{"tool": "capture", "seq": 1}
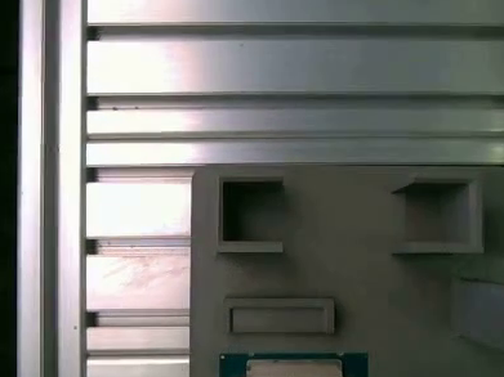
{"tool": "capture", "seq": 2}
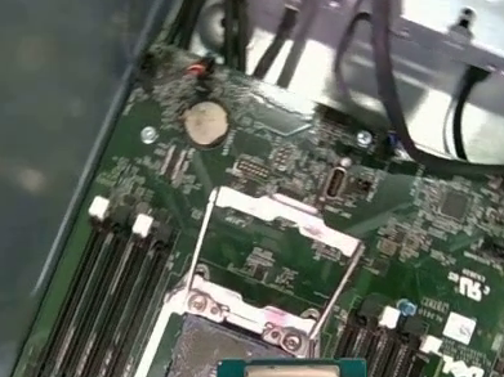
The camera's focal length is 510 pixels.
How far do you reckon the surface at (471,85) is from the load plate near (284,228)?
They're about 117 mm apart.

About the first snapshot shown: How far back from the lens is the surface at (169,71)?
Estimated at 293 mm.

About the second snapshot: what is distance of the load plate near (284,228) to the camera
Depth: 239 mm.

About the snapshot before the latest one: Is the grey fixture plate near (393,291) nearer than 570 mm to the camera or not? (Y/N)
Y

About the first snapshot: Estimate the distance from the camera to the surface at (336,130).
It's about 289 mm away.

